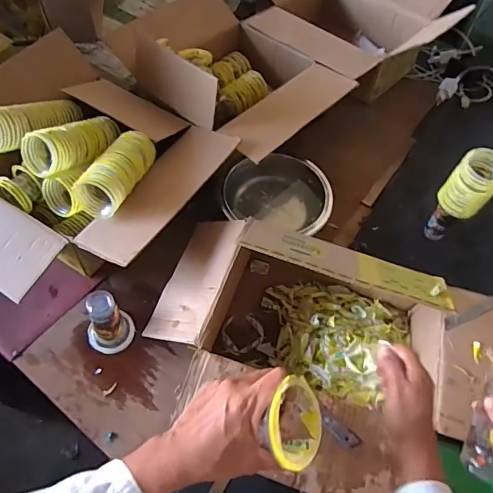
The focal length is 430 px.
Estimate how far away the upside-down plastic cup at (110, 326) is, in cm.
70.1
